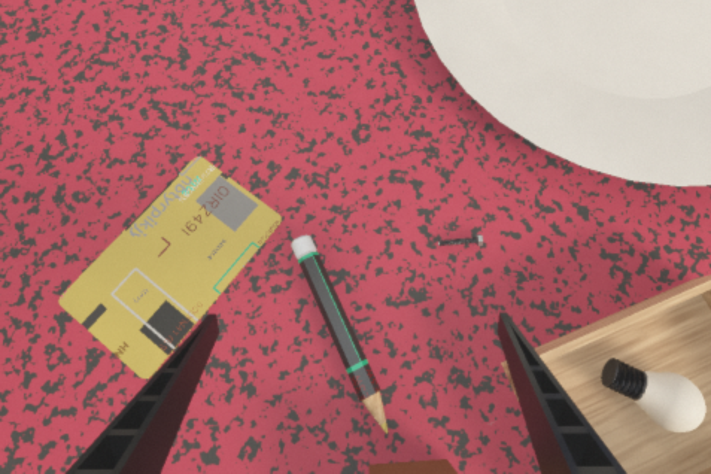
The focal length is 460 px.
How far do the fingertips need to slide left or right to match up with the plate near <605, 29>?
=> 13.0 centimetres to the right
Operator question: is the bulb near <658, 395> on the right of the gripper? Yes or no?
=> yes
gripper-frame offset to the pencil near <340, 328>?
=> 0.9 centimetres to the left, then 2.3 centimetres down, then 2.6 centimetres forward
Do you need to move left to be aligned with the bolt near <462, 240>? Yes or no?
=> no
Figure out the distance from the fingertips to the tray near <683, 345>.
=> 14.2 centimetres
